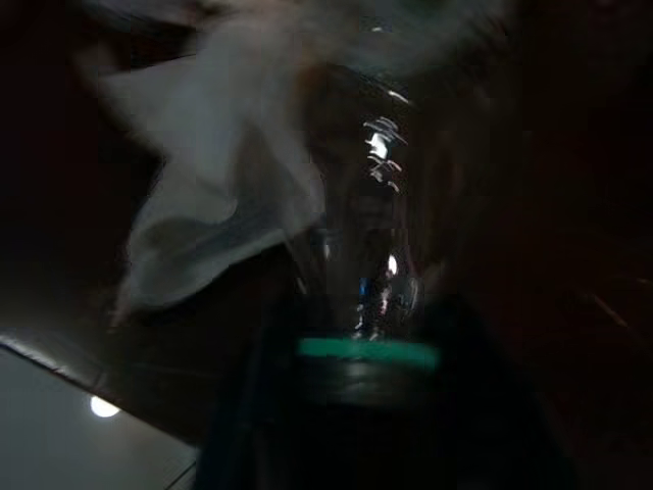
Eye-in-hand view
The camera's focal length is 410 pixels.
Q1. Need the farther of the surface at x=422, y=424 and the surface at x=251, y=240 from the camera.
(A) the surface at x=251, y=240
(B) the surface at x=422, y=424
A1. (A)

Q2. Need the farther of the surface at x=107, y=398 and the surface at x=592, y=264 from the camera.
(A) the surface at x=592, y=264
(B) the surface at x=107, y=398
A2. (A)

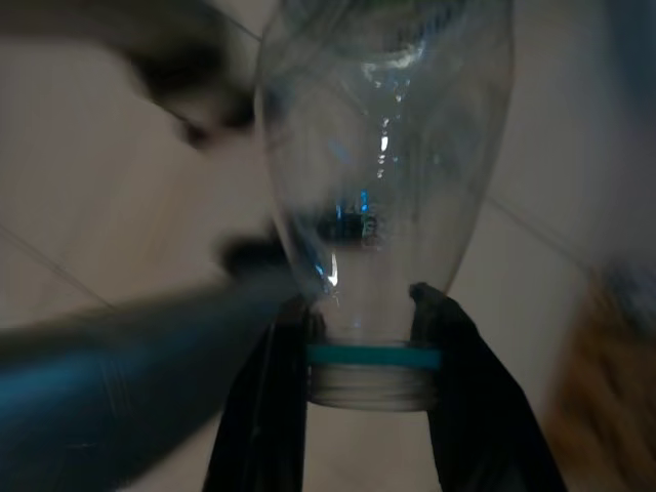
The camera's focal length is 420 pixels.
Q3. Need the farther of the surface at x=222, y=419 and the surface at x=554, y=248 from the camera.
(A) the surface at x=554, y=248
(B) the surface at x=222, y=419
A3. (A)

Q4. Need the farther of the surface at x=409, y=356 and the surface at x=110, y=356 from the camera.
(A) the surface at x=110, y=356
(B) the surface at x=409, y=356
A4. (A)

